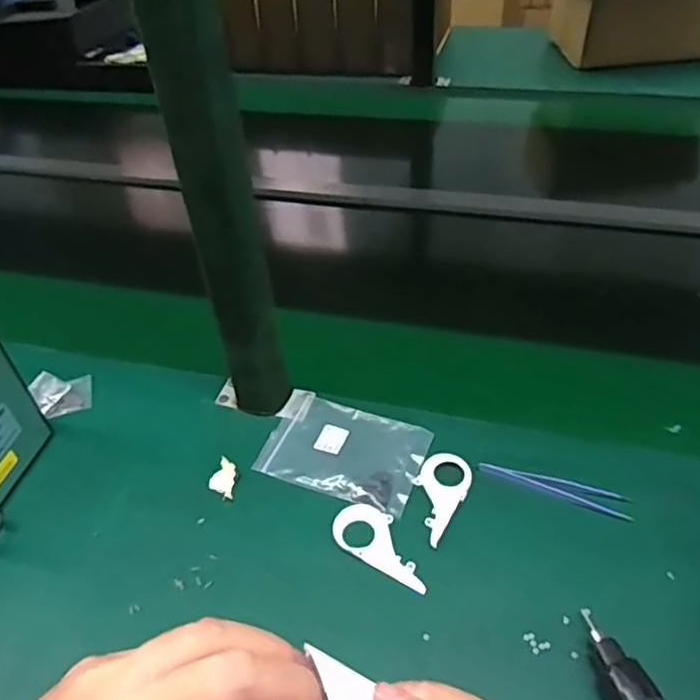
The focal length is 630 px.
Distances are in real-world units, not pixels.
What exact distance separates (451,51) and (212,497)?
1384mm

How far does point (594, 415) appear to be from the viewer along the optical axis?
0.668 metres

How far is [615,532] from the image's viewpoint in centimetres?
53.1

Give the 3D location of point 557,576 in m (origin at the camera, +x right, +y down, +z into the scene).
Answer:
(0.168, 0.183, 0.508)

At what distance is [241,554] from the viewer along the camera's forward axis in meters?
0.533

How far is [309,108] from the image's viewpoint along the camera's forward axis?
51.71 inches

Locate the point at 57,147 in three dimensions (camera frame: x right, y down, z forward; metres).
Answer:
(-1.113, -0.772, 2.372)

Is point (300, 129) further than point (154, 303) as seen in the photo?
Yes

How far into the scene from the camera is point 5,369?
0.571 m

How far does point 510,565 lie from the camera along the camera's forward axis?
20.36 inches

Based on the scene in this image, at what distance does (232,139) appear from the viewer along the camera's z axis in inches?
17.90

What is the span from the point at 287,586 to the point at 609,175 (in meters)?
1.266

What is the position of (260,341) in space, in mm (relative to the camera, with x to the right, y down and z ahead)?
(-83, -7, 580)

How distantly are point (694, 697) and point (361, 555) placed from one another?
25.7cm

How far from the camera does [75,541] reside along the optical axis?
22.01 inches

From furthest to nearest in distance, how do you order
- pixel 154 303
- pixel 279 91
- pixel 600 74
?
1. pixel 600 74
2. pixel 279 91
3. pixel 154 303

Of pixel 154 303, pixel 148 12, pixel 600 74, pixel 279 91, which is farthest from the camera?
pixel 600 74

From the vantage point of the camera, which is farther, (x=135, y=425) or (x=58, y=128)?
(x=58, y=128)

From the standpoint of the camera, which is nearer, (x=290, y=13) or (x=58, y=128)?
(x=290, y=13)

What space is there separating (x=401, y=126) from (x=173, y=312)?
86.9cm

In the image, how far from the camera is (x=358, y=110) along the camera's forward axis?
53.12 inches

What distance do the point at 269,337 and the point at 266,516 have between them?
163 mm

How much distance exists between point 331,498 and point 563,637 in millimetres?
217
